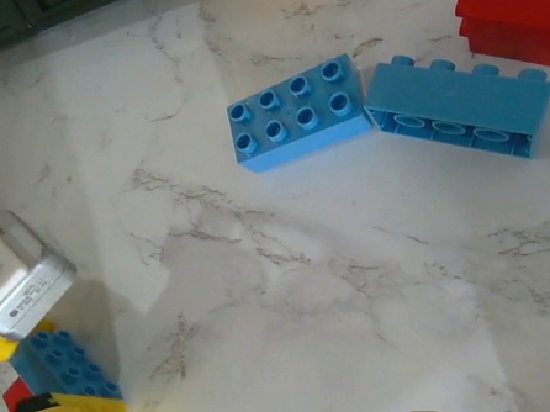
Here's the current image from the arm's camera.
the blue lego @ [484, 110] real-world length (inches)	2.5
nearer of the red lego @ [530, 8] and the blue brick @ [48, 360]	red lego
